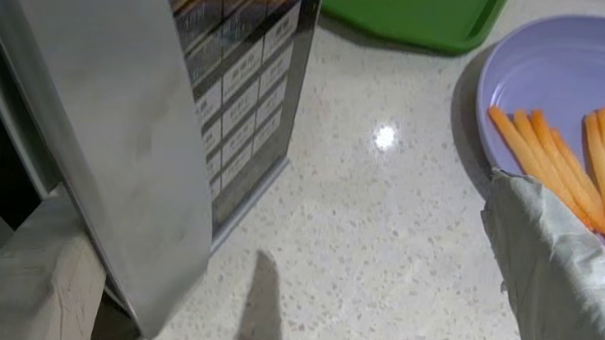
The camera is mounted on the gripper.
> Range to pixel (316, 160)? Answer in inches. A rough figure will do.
13 inches
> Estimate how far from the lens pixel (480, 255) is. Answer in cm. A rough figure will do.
31 centimetres
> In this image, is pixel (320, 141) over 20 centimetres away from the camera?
Yes
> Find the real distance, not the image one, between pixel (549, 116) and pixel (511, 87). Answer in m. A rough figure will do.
0.03 metres
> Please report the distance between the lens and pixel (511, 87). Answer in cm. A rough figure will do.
37 centimetres
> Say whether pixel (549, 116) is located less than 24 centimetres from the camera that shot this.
No
